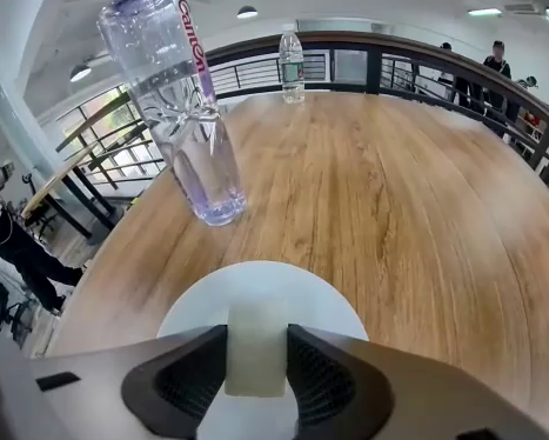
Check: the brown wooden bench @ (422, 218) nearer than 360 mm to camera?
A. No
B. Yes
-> B. Yes
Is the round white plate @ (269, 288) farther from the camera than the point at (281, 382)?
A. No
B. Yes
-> B. Yes
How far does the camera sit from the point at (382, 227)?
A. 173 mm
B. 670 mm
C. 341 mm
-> A. 173 mm
